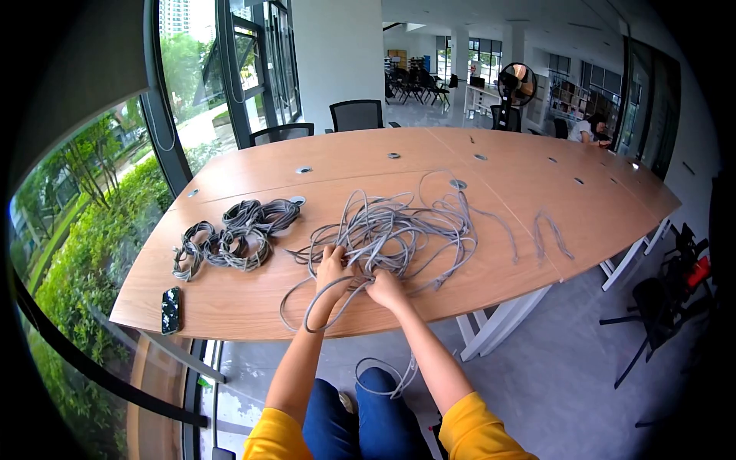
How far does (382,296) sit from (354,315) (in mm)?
104

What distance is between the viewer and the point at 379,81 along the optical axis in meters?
1.921

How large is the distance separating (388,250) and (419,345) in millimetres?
281

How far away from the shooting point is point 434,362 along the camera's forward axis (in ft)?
1.001

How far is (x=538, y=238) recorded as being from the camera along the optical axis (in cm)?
58.5

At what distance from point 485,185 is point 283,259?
2.498ft

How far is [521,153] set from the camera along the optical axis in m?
1.165

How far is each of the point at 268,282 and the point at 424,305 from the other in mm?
361

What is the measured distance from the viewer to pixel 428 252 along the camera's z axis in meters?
0.566

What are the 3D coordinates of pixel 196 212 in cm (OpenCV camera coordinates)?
(-73.7, -7.6, 81.4)

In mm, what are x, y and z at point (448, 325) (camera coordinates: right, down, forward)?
(407, 487, 1100)

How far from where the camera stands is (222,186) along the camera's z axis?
919 mm

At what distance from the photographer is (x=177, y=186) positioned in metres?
0.956

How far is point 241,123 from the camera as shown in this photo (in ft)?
6.260

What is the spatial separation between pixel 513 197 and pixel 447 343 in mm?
823

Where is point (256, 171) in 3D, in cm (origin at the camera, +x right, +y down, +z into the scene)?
(-52.7, -27.7, 99.4)

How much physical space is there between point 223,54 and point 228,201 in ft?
5.945

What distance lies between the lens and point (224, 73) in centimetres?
166.4
